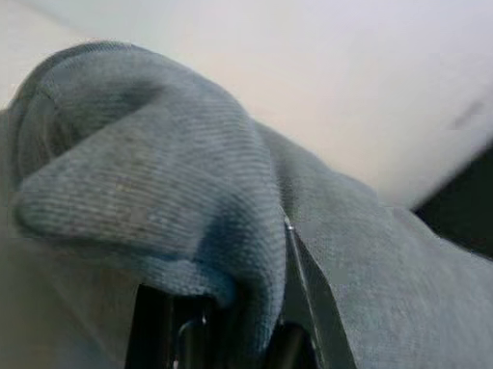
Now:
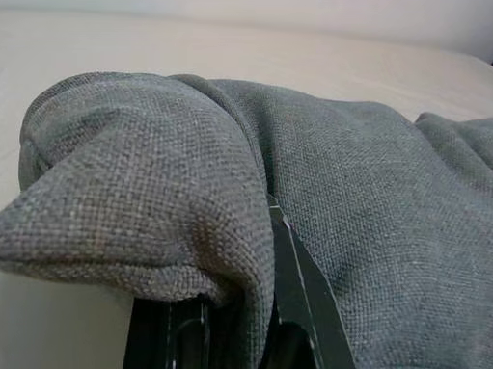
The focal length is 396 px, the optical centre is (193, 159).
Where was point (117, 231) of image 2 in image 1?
moved
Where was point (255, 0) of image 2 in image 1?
[258, 95]
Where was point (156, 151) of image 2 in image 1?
moved
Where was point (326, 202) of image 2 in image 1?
moved
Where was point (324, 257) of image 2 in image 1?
moved
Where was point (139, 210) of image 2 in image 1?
moved
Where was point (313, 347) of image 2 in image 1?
on the gripper
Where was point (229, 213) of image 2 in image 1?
moved
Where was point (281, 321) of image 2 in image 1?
on the gripper
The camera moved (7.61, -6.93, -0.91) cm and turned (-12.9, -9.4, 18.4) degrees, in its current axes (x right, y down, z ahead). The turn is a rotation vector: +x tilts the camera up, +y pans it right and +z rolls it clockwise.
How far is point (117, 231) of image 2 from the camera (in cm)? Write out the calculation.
Same point in image 1: it moved, so can't triangulate
Estimated depth ≈ 5.7 cm
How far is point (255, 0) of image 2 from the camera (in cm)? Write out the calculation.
Same point in image 1: (258, 95)
Lens distortion: small
Without the rotation = (258, 95) rotated by (12.9, 9.4, -18.4) degrees = (292, -36)
Parallax in x = 292 - 255 = 37 px
Pixels from centre = 292 - 193 = 99 px
Depth = (focal length * move right - pixels from centre * move ahead) / parallax = (396 * 7.61 - 99 * (-0.91)) / 37 = (3013.56 - (-90.09)) / 37 = 3103.65 / 37 = 83.9 cm
